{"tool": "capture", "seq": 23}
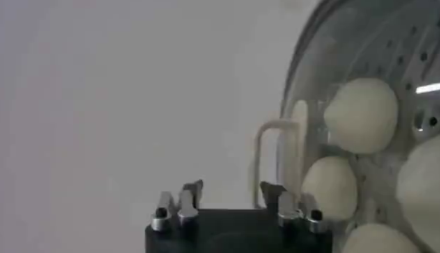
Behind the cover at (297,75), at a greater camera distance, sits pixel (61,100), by 27 centimetres.
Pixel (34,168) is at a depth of 56 centimetres.
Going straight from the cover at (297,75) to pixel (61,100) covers 55 centimetres.
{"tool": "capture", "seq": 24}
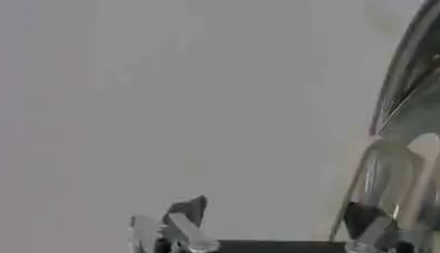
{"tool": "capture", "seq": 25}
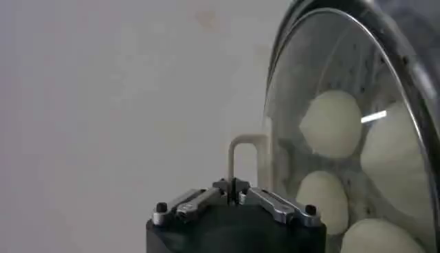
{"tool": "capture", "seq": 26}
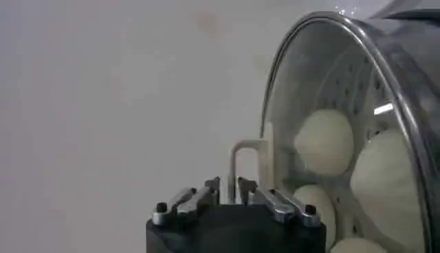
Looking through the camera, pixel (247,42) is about 70 centimetres away.
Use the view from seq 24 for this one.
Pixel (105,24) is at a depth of 68 centimetres.
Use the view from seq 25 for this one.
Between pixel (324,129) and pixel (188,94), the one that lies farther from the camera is pixel (188,94).
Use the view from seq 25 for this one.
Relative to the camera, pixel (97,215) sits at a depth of 55 centimetres.
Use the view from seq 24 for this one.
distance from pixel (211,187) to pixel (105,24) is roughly 35 centimetres
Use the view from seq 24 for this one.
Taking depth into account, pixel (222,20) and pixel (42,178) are 40 centimetres apart.
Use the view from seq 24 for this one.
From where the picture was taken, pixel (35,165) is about 62 centimetres away.
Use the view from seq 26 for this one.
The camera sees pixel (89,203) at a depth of 55 centimetres.
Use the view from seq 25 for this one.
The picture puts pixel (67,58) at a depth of 67 centimetres.
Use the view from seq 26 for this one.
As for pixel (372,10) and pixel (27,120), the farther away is pixel (27,120).
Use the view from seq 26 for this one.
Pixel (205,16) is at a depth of 73 centimetres.
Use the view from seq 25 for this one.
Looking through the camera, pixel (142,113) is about 62 centimetres away.
